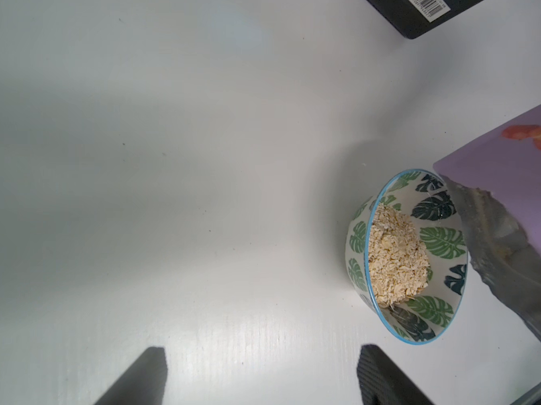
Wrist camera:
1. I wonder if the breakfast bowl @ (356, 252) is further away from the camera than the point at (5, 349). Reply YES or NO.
YES.
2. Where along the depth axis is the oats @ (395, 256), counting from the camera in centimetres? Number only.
23.7
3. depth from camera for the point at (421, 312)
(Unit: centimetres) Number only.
23.1
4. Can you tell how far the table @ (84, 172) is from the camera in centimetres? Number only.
14.8
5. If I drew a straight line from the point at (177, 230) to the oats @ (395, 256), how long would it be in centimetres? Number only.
18.2
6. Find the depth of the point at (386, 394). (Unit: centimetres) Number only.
7.6
